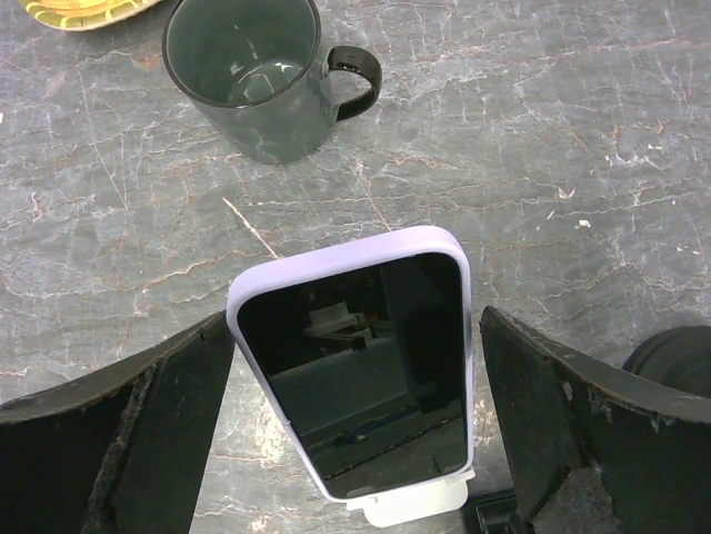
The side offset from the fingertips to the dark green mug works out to 8 centimetres left.
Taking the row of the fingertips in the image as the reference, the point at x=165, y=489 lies below it.
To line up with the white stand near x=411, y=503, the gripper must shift right.
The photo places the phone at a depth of 14 centimetres.
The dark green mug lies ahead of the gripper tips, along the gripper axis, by 23 centimetres.
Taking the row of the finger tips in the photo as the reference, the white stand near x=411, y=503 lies below it.
